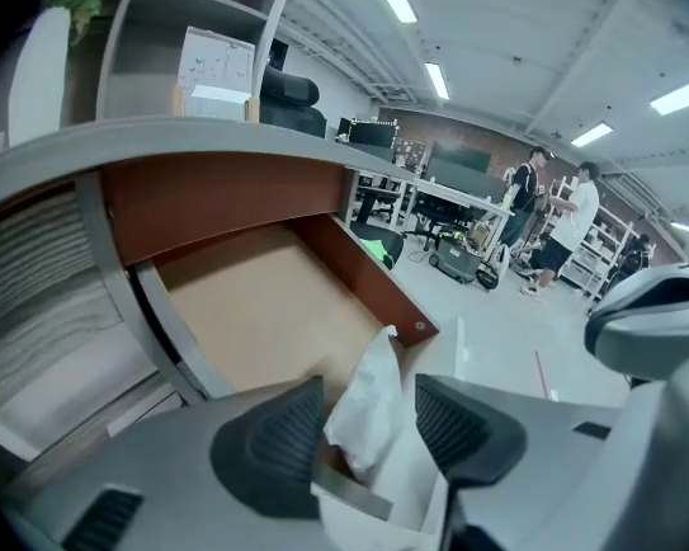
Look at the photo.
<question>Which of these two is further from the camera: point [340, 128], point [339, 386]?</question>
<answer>point [340, 128]</answer>
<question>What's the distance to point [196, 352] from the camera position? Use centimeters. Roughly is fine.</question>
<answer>8 centimetres</answer>
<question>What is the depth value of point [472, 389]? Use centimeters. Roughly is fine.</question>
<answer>6 centimetres</answer>
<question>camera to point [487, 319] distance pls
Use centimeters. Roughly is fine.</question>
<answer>119 centimetres</answer>
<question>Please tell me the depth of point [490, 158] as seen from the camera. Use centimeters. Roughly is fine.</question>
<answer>140 centimetres</answer>
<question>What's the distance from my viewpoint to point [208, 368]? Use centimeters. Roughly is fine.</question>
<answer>8 centimetres</answer>
